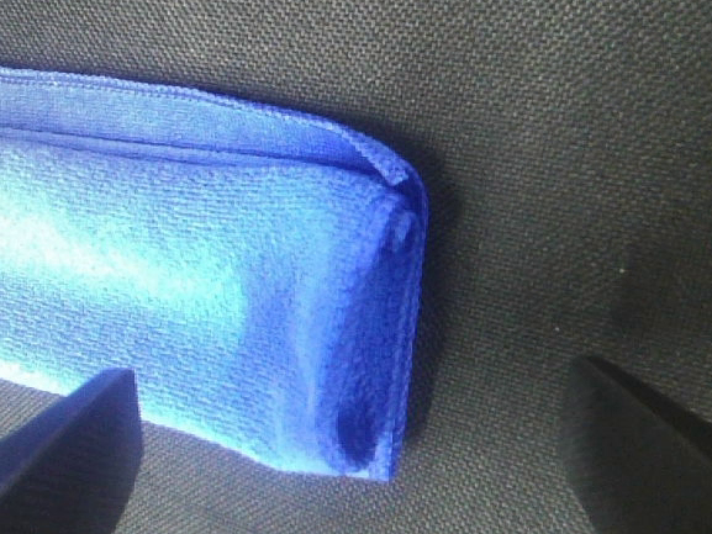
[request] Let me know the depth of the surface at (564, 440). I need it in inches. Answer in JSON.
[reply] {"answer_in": 4.8}
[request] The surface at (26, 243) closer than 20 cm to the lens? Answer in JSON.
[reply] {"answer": true}
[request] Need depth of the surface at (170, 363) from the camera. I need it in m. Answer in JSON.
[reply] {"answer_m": 0.155}
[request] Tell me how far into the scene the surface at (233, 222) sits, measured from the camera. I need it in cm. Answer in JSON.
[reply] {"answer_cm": 14.6}
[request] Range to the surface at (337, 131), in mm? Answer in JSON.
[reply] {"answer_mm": 142}
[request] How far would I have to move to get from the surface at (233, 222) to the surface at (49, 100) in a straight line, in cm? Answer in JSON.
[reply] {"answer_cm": 6.9}
